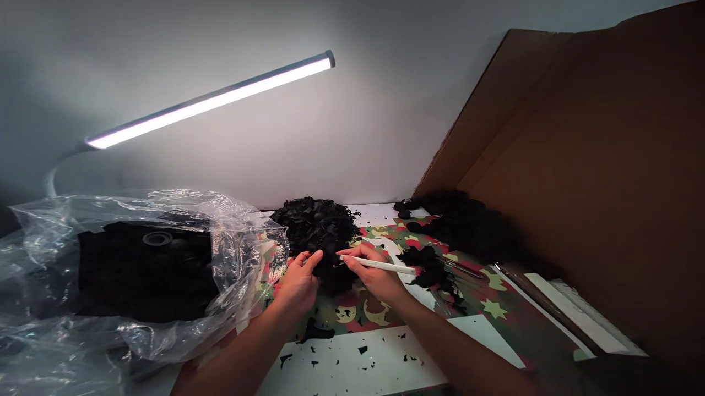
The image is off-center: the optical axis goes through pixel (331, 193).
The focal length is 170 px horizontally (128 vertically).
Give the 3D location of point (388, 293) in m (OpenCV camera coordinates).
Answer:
(0.086, 0.200, 0.259)

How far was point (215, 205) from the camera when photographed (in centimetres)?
36.4

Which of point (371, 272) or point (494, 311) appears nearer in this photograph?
point (371, 272)

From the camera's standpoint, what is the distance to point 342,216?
0.53 metres

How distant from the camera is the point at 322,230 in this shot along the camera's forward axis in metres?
0.46

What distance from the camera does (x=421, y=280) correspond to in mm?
372

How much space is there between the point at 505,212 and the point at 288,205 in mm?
592

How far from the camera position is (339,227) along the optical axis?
463 mm

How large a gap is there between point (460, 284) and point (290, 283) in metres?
0.36

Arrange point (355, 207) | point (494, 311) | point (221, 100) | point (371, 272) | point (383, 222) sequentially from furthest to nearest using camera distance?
point (355, 207) → point (383, 222) → point (494, 311) → point (371, 272) → point (221, 100)

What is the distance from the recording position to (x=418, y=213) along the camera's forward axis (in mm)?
582

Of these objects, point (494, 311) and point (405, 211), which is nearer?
point (494, 311)

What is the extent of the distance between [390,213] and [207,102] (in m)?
0.57

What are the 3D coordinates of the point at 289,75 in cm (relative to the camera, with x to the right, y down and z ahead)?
(-5.7, -21.4, 23.3)

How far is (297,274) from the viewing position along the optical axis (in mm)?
295

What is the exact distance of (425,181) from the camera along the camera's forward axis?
57.7 cm

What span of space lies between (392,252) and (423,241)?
0.366 feet

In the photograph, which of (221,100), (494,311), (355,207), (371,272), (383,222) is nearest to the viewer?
(221,100)

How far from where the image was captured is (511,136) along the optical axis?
426mm

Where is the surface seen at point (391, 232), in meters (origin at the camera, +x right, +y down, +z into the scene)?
(0.177, 0.148, 0.504)

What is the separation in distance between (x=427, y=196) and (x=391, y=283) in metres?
0.46

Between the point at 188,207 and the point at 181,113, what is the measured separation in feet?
0.75

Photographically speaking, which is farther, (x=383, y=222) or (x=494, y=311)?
(x=383, y=222)
